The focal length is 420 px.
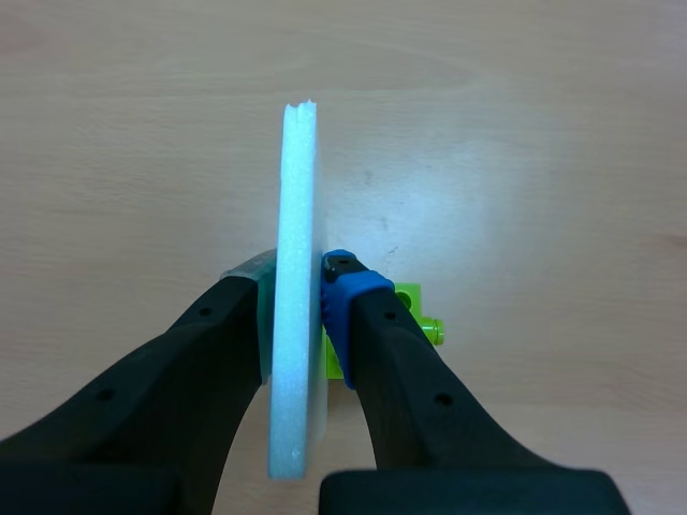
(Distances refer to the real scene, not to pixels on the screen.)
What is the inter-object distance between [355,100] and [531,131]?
0.09 metres

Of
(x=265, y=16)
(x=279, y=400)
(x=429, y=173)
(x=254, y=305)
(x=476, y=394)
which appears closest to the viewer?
(x=279, y=400)

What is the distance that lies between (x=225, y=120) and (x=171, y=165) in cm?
3.2

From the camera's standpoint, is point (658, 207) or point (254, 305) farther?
point (658, 207)

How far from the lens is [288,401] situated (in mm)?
78

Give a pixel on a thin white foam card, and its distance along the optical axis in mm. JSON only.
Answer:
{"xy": [295, 323], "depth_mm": 83}

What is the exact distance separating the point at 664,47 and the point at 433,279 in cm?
19.3

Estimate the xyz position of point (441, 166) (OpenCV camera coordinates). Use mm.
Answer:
(41, -40, 190)

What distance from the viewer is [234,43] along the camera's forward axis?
0.667 feet

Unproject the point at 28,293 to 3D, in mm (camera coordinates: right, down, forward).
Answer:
(-121, 14, 156)

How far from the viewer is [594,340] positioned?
0.551 ft

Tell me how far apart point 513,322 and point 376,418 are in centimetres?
10.2

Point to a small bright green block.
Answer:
(413, 302)

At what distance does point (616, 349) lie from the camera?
0.550ft

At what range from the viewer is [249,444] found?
14.6 centimetres

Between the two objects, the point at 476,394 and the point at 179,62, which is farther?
the point at 179,62

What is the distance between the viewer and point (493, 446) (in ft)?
0.18

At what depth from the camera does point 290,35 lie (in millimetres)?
208

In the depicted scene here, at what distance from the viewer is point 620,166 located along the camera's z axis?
0.20 m
